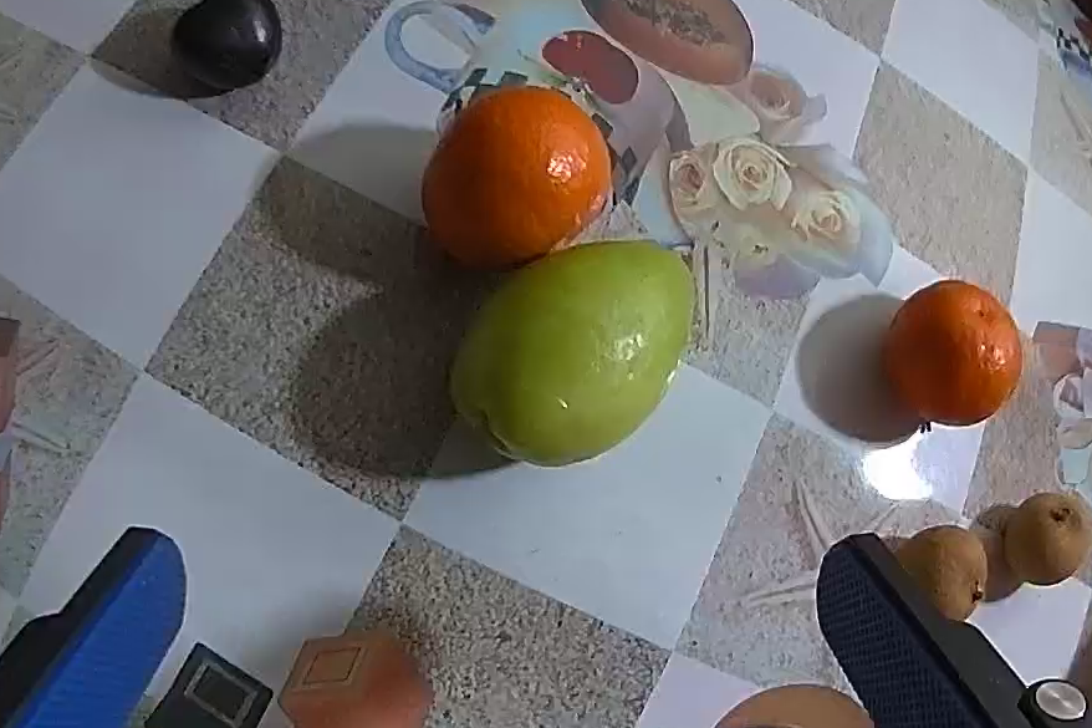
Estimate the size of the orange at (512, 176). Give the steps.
Real size ≈ 4.0 cm
Endpoints: (439, 244), (584, 112)
Size in pixels = √((584 − 439)² + (244 − 112)²) = 196 px
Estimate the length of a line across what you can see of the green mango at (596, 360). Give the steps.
Real size ≈ 3.6 cm
Endpoints: (509, 280), (652, 411)
Size in pixels = √((652 − 509)² + (411 − 280)²) = 194 px
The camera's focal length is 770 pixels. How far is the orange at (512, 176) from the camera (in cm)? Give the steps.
Distance = focal length × real size ÷ size in pixels = 770 × 4.0 ÷ 196 = 15.7 cm
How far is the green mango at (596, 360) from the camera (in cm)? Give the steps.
Distance = focal length × real size ÷ size in pixels = 770 × 3.6 ÷ 194 = 14.3 cm
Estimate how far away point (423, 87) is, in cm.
18.7
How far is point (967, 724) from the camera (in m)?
0.064
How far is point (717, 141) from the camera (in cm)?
19.3
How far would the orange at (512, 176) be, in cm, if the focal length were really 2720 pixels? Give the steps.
Distance = focal length × real size ÷ size in pixels = 2720 × 4.0 ÷ 196 = 55.5 cm
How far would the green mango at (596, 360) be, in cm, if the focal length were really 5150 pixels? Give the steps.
Distance = focal length × real size ÷ size in pixels = 5150 × 3.6 ÷ 194 = 95.6 cm
